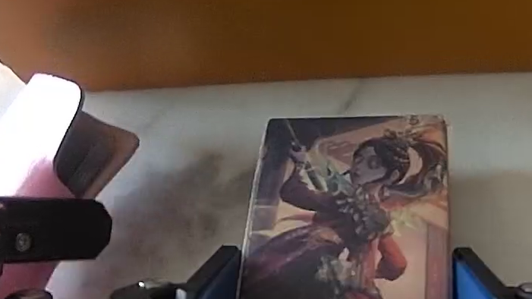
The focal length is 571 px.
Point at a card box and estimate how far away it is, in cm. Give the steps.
Pixel: (353, 259)
Edges: (242, 257), (450, 261)
Apparent span = sqrt((450 - 242)**2 + (261 - 257)**2) = 208 px
True span ~ 5.1 cm
Distance from the camera = focal length * true span / apparent span = 571 * 5.1 / 208 = 14.0 cm
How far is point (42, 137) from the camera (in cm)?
15.3
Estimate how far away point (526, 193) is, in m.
0.187
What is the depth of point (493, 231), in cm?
18.2
